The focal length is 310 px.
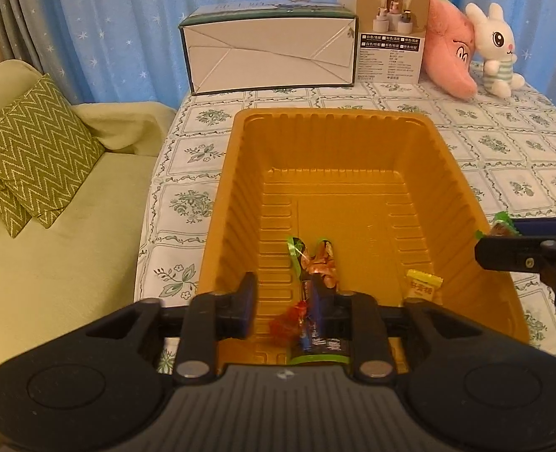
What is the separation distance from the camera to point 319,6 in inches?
16.85

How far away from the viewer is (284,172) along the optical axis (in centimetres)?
34.4

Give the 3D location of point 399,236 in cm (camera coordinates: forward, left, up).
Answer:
(28.3, -11.6, -1.1)

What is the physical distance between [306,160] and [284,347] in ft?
0.666

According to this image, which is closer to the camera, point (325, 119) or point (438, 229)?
point (438, 229)

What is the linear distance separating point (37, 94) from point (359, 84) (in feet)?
3.118

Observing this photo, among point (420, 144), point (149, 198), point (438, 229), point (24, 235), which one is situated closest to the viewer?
point (438, 229)

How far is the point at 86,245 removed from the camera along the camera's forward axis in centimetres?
71.1

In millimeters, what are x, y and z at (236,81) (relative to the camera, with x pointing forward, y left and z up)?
(463, 68, 230)

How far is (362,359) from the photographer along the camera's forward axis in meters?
0.065

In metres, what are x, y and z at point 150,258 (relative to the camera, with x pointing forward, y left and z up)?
(0.275, 0.119, -0.032)

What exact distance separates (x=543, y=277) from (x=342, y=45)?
1.453ft

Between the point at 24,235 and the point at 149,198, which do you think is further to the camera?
the point at 24,235

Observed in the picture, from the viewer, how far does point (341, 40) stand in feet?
1.365

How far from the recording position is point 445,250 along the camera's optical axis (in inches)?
9.68

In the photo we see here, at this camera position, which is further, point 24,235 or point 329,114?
point 24,235

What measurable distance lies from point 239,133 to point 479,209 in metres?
0.225

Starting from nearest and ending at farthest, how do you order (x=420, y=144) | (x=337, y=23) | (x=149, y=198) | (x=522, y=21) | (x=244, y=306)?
1. (x=244, y=306)
2. (x=420, y=144)
3. (x=149, y=198)
4. (x=337, y=23)
5. (x=522, y=21)

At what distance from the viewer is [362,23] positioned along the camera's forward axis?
41.1 cm

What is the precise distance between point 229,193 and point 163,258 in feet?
0.314

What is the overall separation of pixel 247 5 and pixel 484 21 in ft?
1.457

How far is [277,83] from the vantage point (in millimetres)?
469

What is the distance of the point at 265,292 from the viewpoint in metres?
0.253
